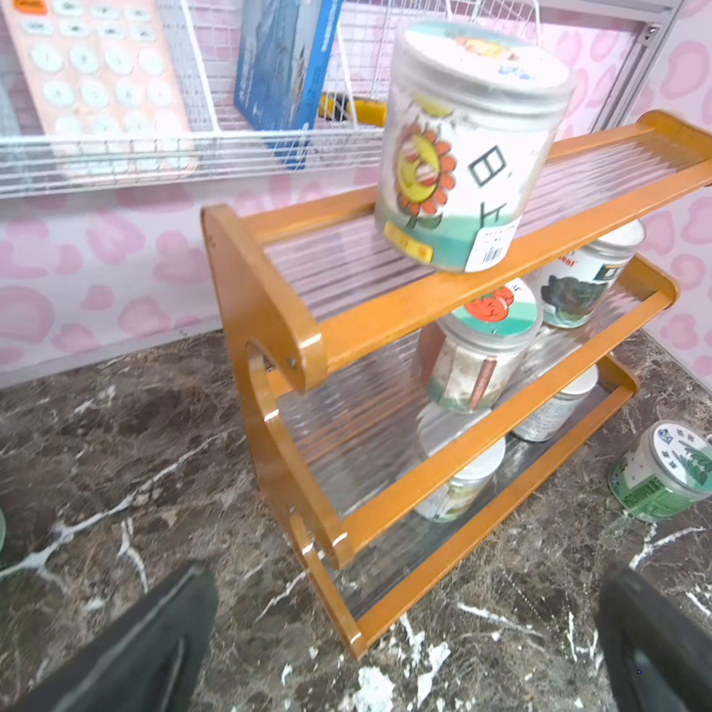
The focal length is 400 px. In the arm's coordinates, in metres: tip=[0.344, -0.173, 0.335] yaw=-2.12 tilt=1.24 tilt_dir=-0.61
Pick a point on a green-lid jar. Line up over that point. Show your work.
Green-lid jar: at (669, 472)
Going straight down, the gripper lands at: (342, 708)
Gap right in the image ≈ 0.323 m
Gap up in the image ≈ 0.177 m
Image right, in the arm's axes = (cos(yaw), sin(yaw)) = (cos(-2.12), sin(-2.12)) = (-0.522, -0.853)
Image up, in the arm's axes = (-sin(yaw), cos(yaw)) = (0.853, -0.522)
Move = gap right × image right + gap up × image up = 0.323 × (-0.522, -0.853) + 0.177 × (0.853, -0.522) = (-0.018, -0.368) m
New position = tip + move = (0.344, -0.173) + (-0.018, -0.368) = (0.326, -0.541) m
Distance to move = √((-0.018)² + (-0.368)²) = 0.368 m
Lined up to begin with (within 0.02 m)? 0.368 ≥ 0.02, so no
